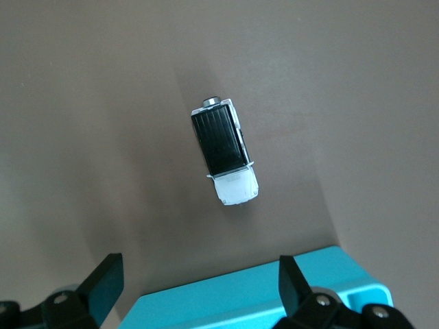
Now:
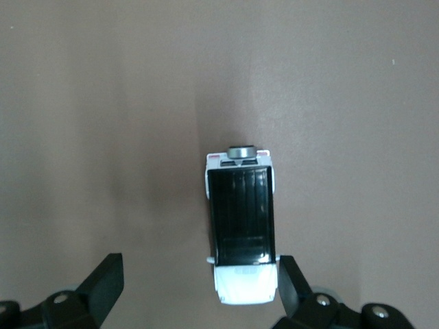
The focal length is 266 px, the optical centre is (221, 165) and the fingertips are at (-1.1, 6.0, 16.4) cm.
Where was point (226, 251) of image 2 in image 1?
[215, 164]
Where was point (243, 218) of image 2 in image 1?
[219, 140]
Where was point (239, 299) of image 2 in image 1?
[235, 200]
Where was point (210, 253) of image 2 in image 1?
[208, 171]
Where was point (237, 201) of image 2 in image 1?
[213, 130]
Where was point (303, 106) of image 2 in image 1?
[247, 65]
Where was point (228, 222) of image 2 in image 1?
[211, 145]
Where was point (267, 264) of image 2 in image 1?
[245, 170]
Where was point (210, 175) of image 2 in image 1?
[193, 119]
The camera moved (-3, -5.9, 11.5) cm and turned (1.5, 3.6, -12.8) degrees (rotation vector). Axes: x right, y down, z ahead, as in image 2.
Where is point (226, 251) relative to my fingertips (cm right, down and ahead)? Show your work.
Same point in image 1: (215, 164)
Lens distortion: small
Without the rotation = (215, 164) rotated by (-1.5, -3.6, 12.8) degrees = (198, 168)
Disparity in y = 168 - 251 = -83 px
Pixels from centre = 168 - 165 = 3 px
Depth = (focal length · move down - pixels from centre · move ahead) / disparity = (266 · (-5.9) - 3 · 11.5) / (-83) = (-1569.4 - 34.5) / (-83) = -1603.9 / (-83) = 19.3 cm
Right of the camera = (x - centre x) · depth / focal length = (226 - 221) · 19.3 / 266 = 0.4 cm
Down from the camera = (y - centre y) · depth / focal length = (251 - 165) · 19.3 / 266 = 6.2 cm
From the fingertips = (right, down, depth) - fingertips = (0.4, 6.2, 19.3) - (-1.1, 6.0, 16.4) = (1.5, 0.2, 2.9) cm
Would closing now pinch that exact spot? no
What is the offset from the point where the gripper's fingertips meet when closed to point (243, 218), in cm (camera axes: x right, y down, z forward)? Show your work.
Same point in image 1: (219, 140)
Lens distortion: small
Without the rotation = (219, 140) rotated by (-1.5, -3.6, 12.8) degrees = (207, 145)
Disparity in y = 145 - 218 = -73 px
Pixels from centre = 145 - 165 = -20 px
Depth = (focal length · move down - pixels from centre · move ahead) / disparity = (266 · (-5.9) - (-20) · 11.5) / (-73) = (-1569.4 - (-230)) / (-73) = -1339.4 / (-73) = 18.3 cm
Right of the camera = (x - centre x) · depth / focal length = (243 - 221) · 18.3 / 266 = 1.5 cm
Down from the camera = (y - centre y) · depth / focal length = (218 - 165) · 18.3 / 266 = 3.6 cm
From the fingertips = (right, down, depth) - fingertips = (1.5, 3.6, 18.3) - (-1.1, 6.0, 16.4) = (2.6, -2.4, 1.9) cm
Would closing now pinch that exact spot? no
